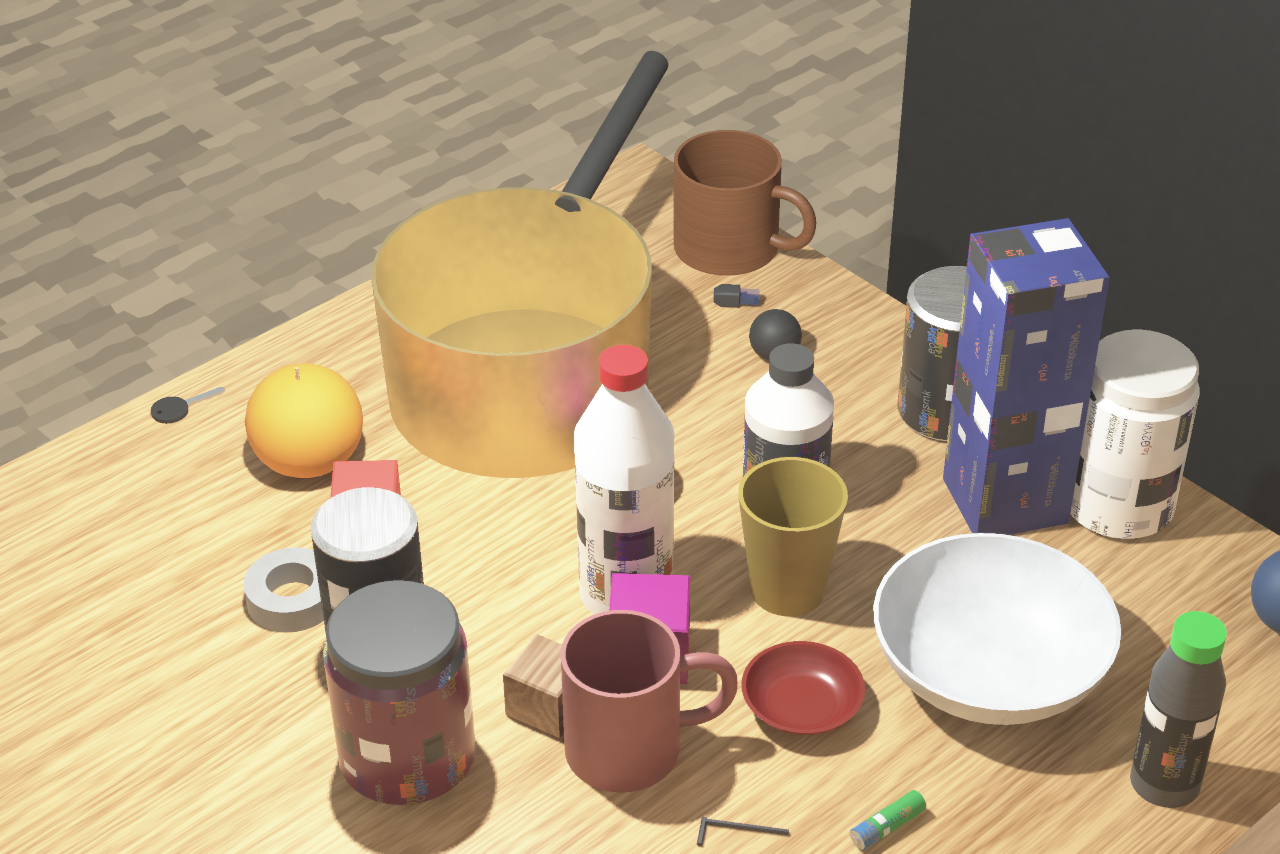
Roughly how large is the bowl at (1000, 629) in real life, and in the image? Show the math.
Real size: about 15.4 cm
Edge pixels: (876, 629), (1120, 629)
Size in the image = 1120 - 876 = 244 px
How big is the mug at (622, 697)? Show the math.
Real size: about 10.4 cm
Edge pixels: (567, 760), (676, 638)
Size in the image = sqrt((676 - 567)^2 + (760 - 638)^2) = 164 px
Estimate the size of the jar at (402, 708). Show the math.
Real size: about 13.6 cm
Edge pixels: (385, 582), (416, 802)
Size in the image = sqrt((416 - 385)^2 + (802 - 582)^2) = 222 px
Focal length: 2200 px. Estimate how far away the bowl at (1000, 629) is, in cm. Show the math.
Distance from the camera = focal length * real size / size in the image = 2200 * 15.4 / 244 = 138.9 cm
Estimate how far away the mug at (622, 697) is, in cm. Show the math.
Distance from the camera = focal length * real size / size in the image = 2200 * 10.4 / 164 = 139.5 cm
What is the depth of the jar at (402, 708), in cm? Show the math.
Distance from the camera = focal length * real size / size in the image = 2200 * 13.6 / 222 = 134.8 cm
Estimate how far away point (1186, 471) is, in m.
2.084
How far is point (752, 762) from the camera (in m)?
1.370
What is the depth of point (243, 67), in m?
3.255
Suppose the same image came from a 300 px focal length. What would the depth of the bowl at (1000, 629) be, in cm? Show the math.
Distance from the camera = focal length * real size / size in the image = 300 * 15.4 / 244 = 18.9 cm
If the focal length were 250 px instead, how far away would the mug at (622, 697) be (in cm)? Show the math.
Distance from the camera = focal length * real size / size in the image = 250 * 10.4 / 164 = 15.9 cm
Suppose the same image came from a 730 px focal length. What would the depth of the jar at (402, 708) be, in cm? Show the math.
Distance from the camera = focal length * real size / size in the image = 730 * 13.6 / 222 = 44.7 cm
